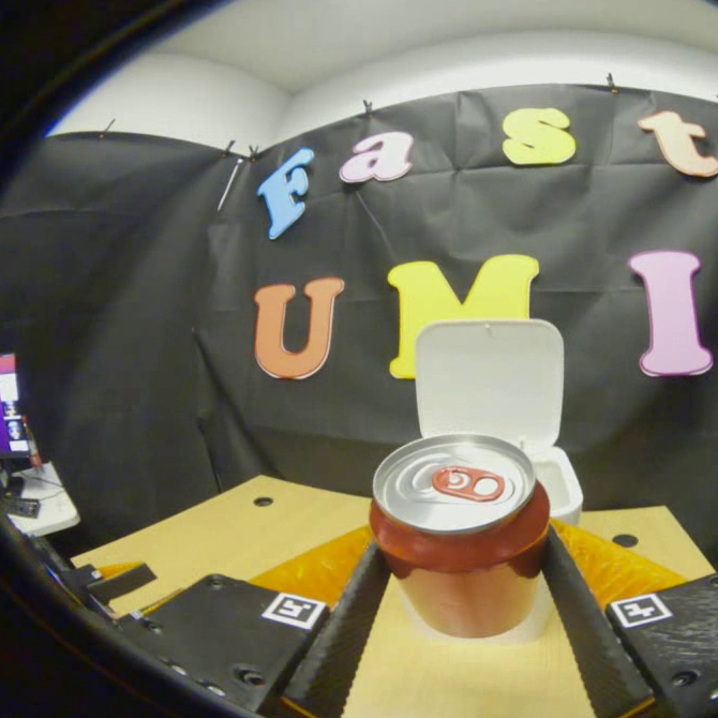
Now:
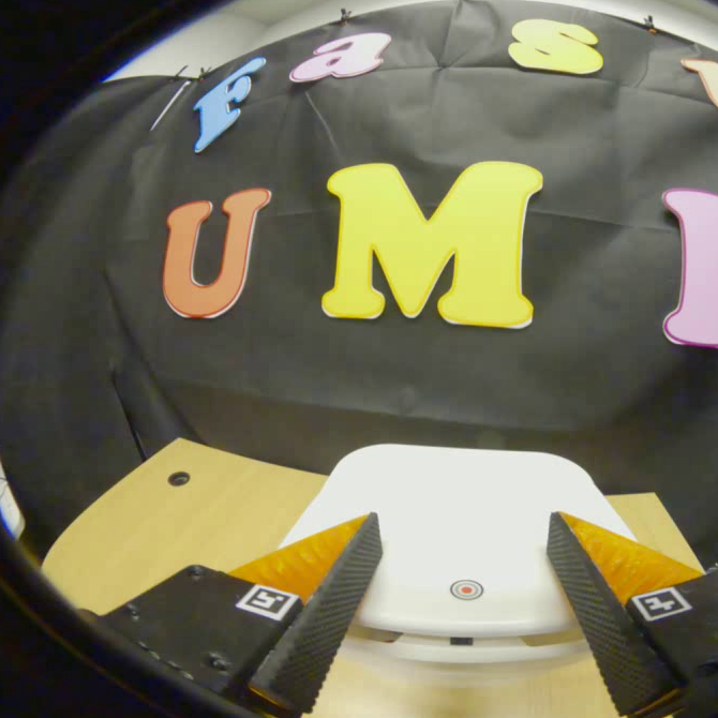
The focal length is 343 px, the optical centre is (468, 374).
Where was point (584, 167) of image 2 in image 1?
[569, 249]
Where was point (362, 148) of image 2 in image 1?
[409, 248]
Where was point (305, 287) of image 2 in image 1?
[376, 356]
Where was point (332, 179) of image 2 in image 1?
[390, 274]
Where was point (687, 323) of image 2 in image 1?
[658, 359]
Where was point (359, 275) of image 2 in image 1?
[417, 347]
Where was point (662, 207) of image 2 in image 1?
[630, 271]
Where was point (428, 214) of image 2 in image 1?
[462, 300]
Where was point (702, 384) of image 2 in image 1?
[688, 405]
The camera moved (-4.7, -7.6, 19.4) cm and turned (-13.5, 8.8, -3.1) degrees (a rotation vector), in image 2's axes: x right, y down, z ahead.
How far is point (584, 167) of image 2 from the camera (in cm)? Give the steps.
Match in image 1: (569, 249)
Lens distortion: too large to triangulate
Estimated depth ≈ 43.2 cm
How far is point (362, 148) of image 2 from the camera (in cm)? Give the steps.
Match in image 1: (409, 248)
Lens distortion: too large to triangulate
Estimated depth ≈ 44.3 cm
